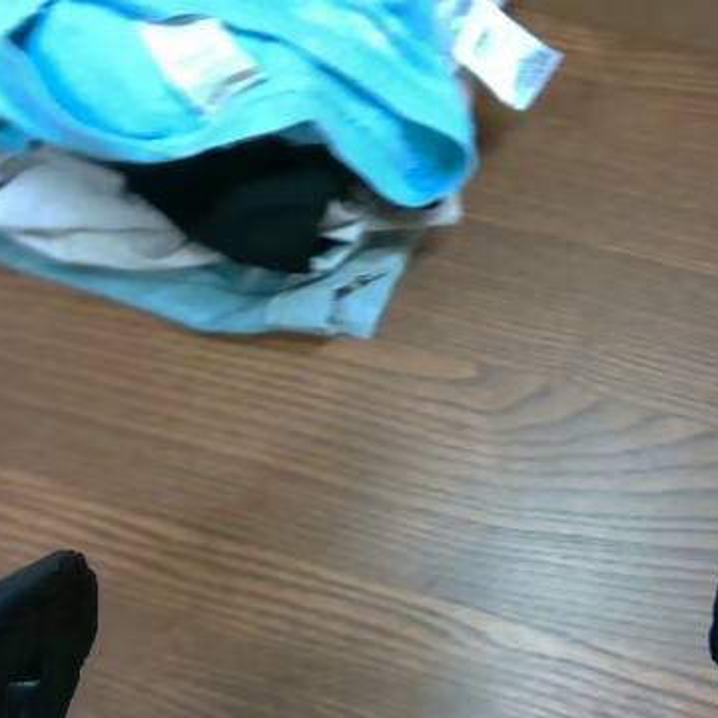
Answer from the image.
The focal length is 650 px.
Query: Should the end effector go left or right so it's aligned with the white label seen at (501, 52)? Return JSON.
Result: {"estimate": "right"}
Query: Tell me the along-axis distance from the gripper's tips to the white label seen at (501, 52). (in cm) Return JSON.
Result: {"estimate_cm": 29.8}
